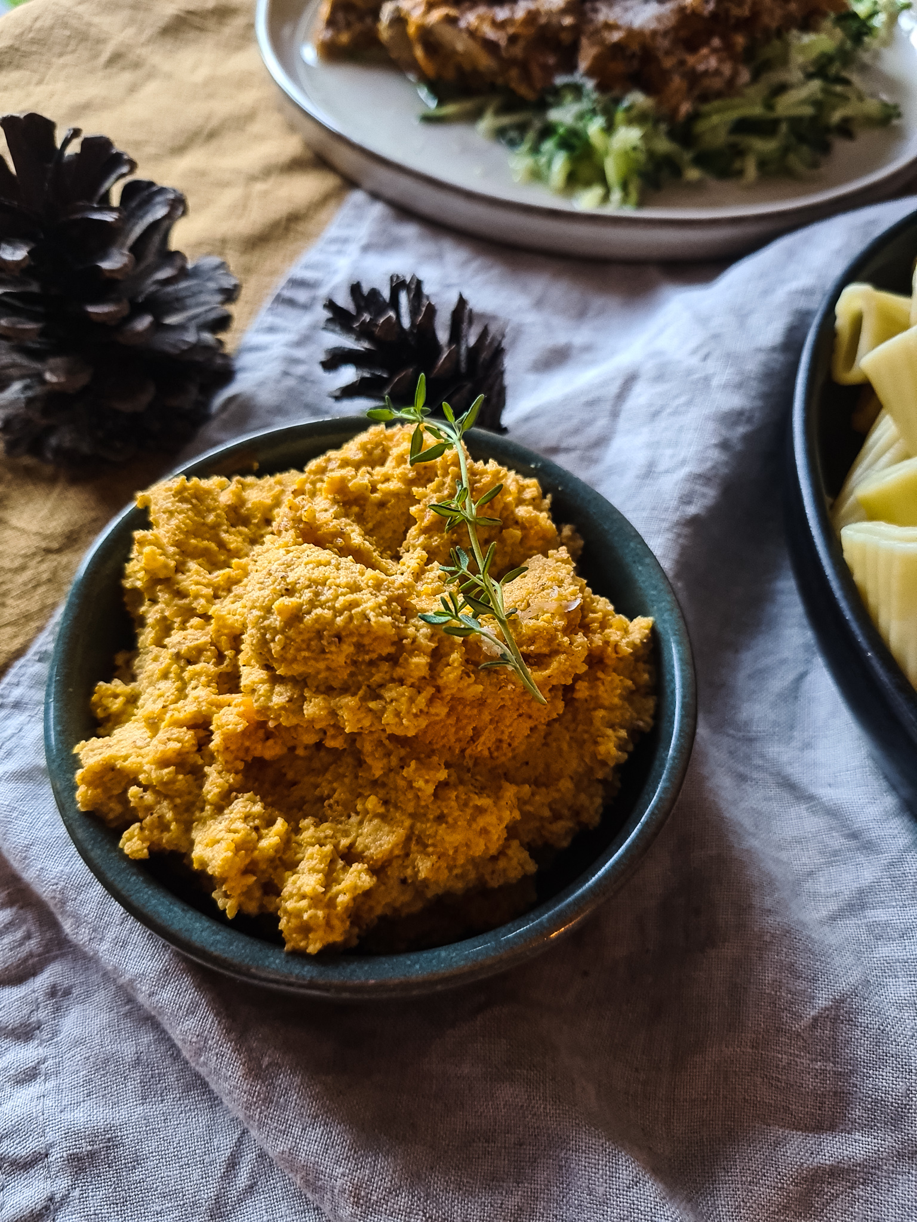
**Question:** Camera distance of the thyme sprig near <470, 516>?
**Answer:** Roughly 24.9 cm.

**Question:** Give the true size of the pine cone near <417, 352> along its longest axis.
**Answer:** Roughly 4.8 cm.

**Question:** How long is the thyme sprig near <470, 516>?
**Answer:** Roughly 6.4 cm.

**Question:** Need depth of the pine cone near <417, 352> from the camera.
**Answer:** Roughly 33.0 cm.

